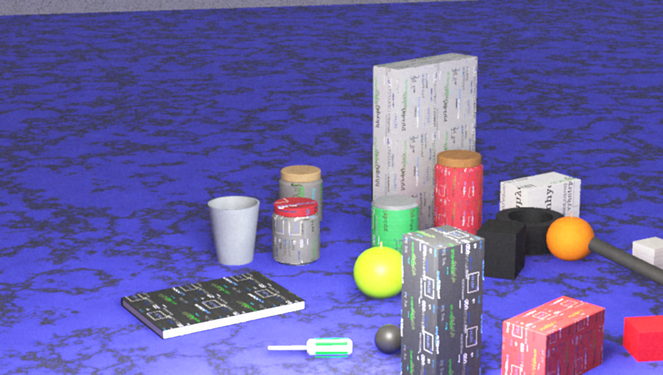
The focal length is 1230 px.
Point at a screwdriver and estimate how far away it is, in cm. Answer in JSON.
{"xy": [321, 348], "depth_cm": 157.3}
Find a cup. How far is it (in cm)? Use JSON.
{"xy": [234, 228], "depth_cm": 191.6}
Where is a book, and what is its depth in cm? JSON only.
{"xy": [211, 304], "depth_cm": 173.7}
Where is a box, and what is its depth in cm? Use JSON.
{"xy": [554, 339], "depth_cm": 146.8}
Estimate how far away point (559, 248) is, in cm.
192.7
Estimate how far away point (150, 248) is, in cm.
202.9
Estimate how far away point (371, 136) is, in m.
2.828
